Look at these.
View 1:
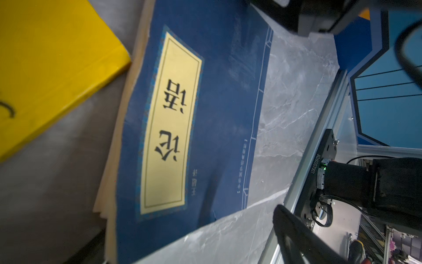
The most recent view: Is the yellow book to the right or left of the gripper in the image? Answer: Left
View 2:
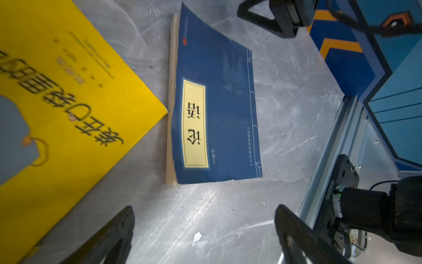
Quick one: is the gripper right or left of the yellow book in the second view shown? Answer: Right
